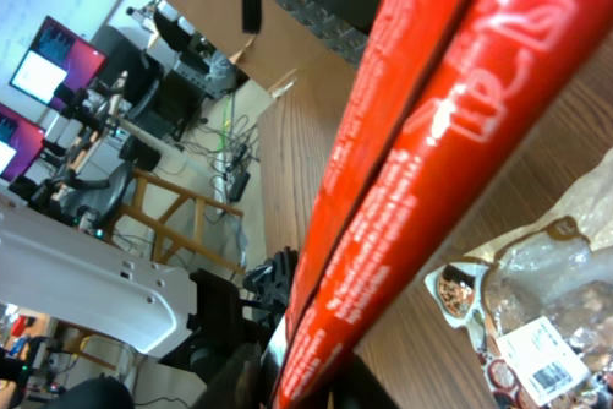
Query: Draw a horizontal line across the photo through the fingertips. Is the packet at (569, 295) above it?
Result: yes
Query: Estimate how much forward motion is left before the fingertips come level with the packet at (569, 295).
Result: ~16 cm
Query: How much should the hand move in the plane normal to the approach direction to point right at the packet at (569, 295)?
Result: 19 cm to the right / 9 cm down
